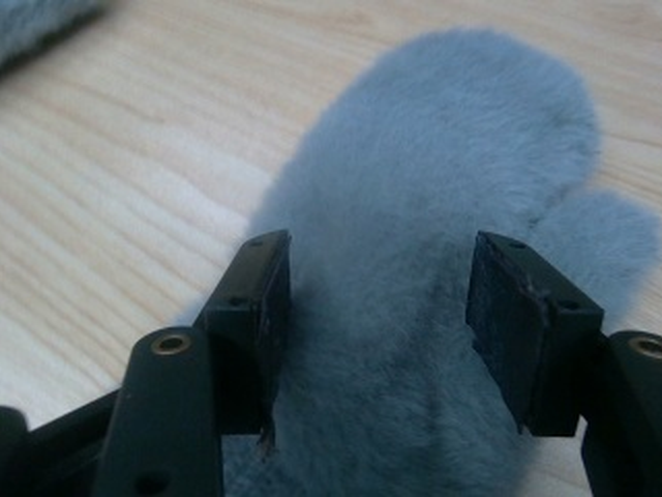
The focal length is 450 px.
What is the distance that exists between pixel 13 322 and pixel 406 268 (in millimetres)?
121

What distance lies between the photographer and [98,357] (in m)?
0.132

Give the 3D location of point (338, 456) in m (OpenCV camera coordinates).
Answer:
(0.001, 0.038, 0.083)

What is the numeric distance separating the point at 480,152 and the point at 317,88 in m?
0.091

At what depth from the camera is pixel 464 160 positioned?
0.371ft

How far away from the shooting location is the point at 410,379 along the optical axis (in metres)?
0.088

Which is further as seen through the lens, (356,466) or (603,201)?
(603,201)

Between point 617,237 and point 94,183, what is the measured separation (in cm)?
16.5

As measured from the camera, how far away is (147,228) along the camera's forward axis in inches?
6.02

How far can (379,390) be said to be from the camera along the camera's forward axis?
87 millimetres

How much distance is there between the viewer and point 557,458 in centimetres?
11.9

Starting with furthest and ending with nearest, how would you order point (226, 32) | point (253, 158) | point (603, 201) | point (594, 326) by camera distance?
point (226, 32), point (253, 158), point (603, 201), point (594, 326)

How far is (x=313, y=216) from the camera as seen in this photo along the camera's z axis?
0.349ft

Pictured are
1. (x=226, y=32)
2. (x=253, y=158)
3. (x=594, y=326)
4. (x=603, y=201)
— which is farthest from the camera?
(x=226, y=32)

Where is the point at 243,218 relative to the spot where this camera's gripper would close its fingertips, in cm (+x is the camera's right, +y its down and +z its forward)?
(-4.0, -1.7, 4.2)

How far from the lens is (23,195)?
6.25 inches

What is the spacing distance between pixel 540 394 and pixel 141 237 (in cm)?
13.0

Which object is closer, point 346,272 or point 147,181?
point 346,272

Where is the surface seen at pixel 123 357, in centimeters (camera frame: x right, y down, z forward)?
(-6.1, 3.2, 13.2)

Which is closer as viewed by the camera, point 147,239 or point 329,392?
point 329,392

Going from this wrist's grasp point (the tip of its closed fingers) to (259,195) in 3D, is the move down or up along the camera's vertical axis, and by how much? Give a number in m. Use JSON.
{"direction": "up", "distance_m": 0.025}

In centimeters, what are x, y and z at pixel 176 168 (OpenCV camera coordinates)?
(-5.6, -2.9, 16.5)

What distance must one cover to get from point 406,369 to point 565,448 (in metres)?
0.065

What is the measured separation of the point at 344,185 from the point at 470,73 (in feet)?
0.199

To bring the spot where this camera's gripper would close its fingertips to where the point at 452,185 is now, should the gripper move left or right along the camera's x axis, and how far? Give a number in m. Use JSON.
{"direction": "right", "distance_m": 0.019}

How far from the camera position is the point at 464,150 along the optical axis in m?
0.115

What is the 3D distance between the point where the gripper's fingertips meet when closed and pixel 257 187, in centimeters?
6.7
